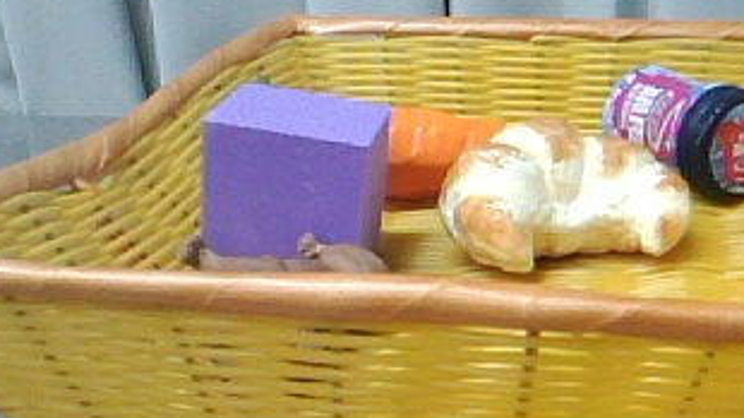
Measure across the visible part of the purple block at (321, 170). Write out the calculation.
Real span ≈ 6.5 cm
Edges: (205, 170), (387, 170)
Span in the image = 387 - 205 = 182 px
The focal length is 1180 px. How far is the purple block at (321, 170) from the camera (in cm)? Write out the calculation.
Depth = focal length × real span / span in the image = 1180 × 6.5 / 182 = 42.1 cm
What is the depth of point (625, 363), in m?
0.27
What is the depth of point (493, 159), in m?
0.46
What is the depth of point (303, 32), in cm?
59.8
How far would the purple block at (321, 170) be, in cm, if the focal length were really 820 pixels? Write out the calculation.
Depth = focal length × real span / span in the image = 820 × 6.5 / 182 = 29.3 cm
